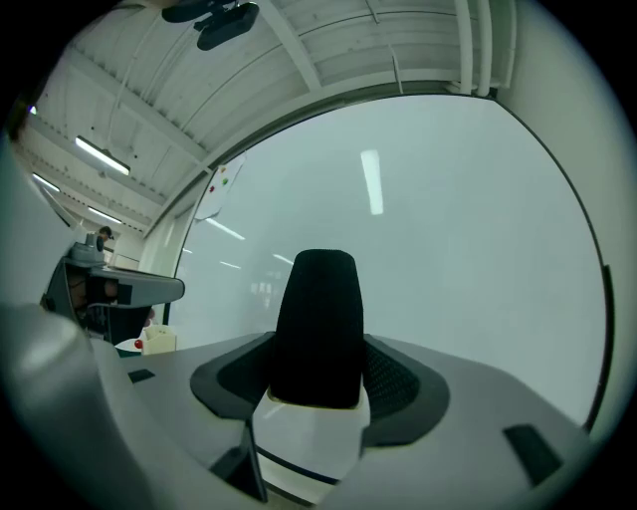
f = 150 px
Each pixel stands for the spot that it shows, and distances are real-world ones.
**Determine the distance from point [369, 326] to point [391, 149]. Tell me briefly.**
About 30.9cm, straight-line.

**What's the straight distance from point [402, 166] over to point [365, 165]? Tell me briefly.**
Close to 6.6cm.

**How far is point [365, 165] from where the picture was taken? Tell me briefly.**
It's roughly 24.7cm from the lens.

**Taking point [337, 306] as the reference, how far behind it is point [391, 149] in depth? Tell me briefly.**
Roughly 13.8cm farther from the camera.

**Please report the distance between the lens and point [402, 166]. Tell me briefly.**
21.6cm from the camera.

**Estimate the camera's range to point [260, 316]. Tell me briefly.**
It's roughly 23.3cm from the lens.

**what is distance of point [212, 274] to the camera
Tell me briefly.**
Point [212, 274] sits about 32.8cm away.

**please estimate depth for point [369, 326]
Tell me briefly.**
Depth: 16.7cm.

